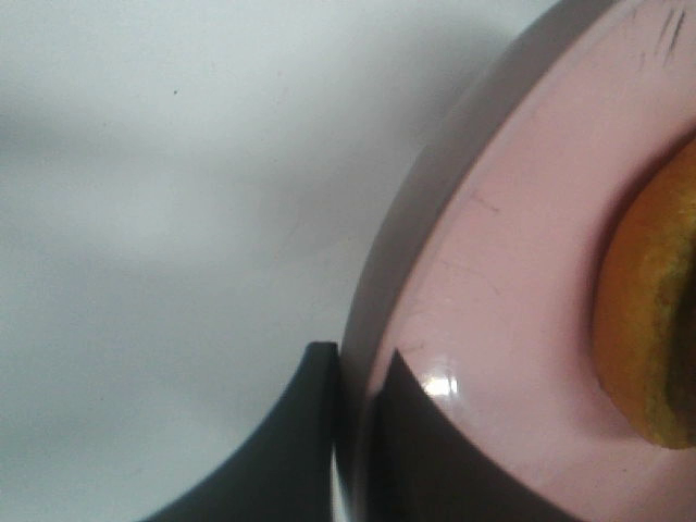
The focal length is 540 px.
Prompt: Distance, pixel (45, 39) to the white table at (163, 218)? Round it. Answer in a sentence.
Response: In the real scene, pixel (45, 39) and the white table at (163, 218) are separated by 6 cm, point to point.

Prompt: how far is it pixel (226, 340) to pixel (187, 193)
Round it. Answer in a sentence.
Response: Going straight from pixel (226, 340) to pixel (187, 193) covers 6 cm.

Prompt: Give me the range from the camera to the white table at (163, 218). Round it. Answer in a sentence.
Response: From where the picture was taken, the white table at (163, 218) is about 18 cm away.

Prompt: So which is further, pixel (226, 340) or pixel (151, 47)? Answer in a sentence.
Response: Of pixel (226, 340) and pixel (151, 47), the camera is farther from pixel (226, 340).

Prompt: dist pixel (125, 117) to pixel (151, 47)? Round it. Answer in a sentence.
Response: Pixel (125, 117) and pixel (151, 47) sit about 2 cm from each other.

